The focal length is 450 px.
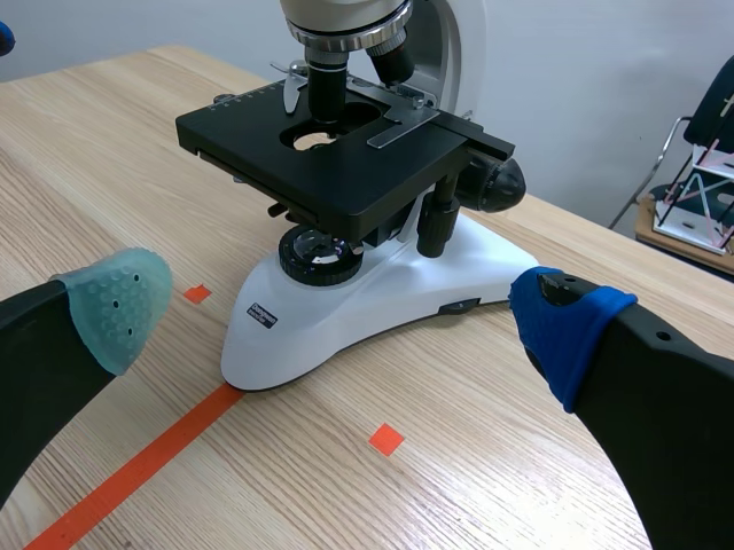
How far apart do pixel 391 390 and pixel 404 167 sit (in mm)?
189

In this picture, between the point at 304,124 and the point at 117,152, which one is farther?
the point at 117,152

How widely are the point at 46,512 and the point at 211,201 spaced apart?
0.330m

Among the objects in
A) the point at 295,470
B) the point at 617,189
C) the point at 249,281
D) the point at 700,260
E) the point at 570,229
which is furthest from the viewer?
the point at 617,189

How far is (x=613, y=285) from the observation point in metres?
0.477

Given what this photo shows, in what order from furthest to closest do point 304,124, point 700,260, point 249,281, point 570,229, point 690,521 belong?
point 700,260, point 570,229, point 249,281, point 304,124, point 690,521

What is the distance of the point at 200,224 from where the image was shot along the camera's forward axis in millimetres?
480

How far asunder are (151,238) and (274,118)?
25.4 cm

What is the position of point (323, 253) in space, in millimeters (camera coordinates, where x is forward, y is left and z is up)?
(335, 37, 14)

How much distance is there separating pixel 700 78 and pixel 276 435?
139.6 cm

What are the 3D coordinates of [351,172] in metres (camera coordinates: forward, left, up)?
(0.236, 0.012, 0.053)

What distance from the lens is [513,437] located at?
1.112 feet

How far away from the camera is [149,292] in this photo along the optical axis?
0.107 m

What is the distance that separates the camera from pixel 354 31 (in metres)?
0.218

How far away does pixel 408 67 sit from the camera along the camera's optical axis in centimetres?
25.5

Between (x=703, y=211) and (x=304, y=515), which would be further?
(x=703, y=211)

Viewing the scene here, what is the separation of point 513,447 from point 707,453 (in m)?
0.293

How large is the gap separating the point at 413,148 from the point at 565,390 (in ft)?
0.614

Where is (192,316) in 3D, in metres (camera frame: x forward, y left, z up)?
(0.390, 0.159, -0.039)

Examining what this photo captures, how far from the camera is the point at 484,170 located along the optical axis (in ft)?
1.031

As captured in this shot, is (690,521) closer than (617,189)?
Yes

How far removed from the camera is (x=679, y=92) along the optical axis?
118.8cm

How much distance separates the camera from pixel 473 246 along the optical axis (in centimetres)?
40.0
